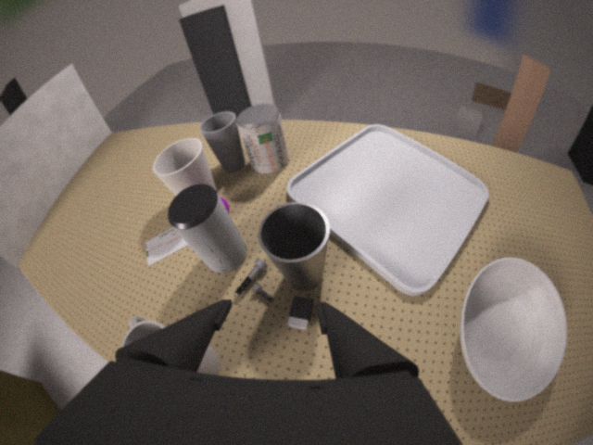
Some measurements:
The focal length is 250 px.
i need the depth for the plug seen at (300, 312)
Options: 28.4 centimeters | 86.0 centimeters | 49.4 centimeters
28.4 centimeters
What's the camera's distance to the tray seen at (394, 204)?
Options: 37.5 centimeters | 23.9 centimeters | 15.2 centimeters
37.5 centimeters
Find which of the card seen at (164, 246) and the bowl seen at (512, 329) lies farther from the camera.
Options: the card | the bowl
the card
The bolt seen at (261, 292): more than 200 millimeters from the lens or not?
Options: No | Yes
Yes
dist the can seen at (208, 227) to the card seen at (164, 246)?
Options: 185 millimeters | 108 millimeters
185 millimeters
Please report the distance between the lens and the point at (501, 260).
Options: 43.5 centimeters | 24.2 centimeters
24.2 centimeters
